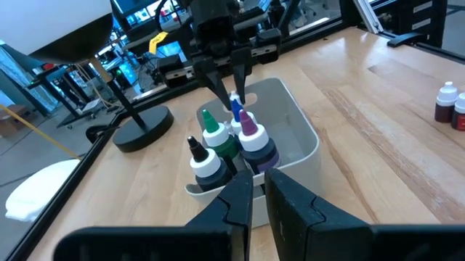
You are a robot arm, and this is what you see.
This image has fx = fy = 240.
Input: How far are the gripper fingertips from the bottle at column 213, row 175?
Output: around 13.6 centimetres
